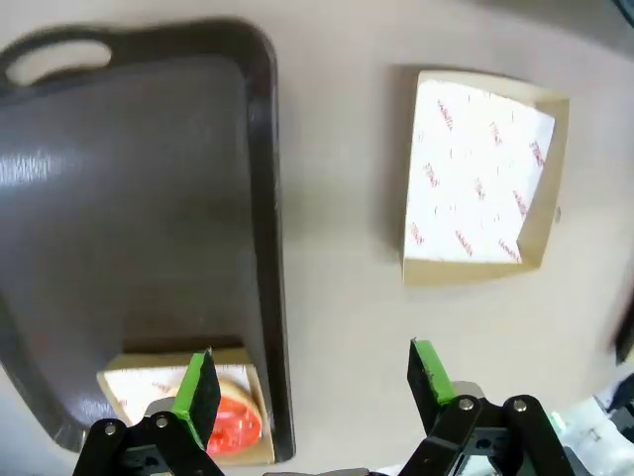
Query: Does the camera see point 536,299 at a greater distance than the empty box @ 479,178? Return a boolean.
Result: true
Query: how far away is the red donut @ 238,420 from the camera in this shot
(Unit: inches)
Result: Its depth is about 10.5 inches.
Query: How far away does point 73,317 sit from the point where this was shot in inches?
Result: 9.8 inches, roughly.
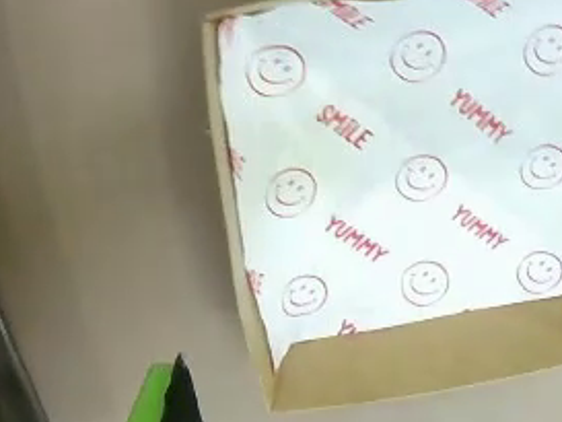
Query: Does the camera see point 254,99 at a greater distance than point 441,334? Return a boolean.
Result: false
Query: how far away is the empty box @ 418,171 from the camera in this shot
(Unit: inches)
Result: Its depth is about 9.8 inches.
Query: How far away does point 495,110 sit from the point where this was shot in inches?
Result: 9.5 inches, roughly.
